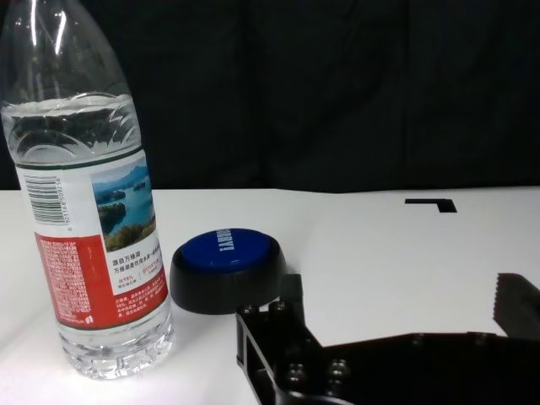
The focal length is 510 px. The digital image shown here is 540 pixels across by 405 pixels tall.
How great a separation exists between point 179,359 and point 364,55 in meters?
0.35

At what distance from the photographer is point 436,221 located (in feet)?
1.56

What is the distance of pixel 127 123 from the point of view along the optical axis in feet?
0.83

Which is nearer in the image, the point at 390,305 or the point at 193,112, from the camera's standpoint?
the point at 390,305

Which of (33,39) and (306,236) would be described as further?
(306,236)

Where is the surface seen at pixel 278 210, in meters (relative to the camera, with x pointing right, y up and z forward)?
(0.001, -0.001, 0.541)

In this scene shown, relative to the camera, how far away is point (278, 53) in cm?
54.3

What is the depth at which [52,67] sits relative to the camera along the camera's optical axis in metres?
0.23

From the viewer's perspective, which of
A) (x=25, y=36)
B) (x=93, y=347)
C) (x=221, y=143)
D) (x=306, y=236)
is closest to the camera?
(x=25, y=36)

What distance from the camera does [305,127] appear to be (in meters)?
0.57

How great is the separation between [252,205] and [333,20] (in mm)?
209

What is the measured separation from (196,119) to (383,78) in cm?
22.1

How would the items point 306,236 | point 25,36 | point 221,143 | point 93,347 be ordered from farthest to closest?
point 221,143 > point 306,236 > point 93,347 > point 25,36

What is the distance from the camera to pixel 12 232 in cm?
53.7

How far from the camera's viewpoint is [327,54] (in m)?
0.52

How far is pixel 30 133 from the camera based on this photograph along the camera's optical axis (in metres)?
0.24

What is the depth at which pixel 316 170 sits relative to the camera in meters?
0.58

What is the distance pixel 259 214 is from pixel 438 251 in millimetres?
194

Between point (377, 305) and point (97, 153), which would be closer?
point (97, 153)

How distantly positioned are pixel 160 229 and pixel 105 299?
0.827ft

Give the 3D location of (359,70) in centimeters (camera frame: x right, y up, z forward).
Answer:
(8.3, 14.2, 52.3)

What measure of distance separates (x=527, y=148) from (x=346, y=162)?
18.6 centimetres

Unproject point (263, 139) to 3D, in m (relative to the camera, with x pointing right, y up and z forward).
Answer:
(-0.017, 0.083, 0.604)
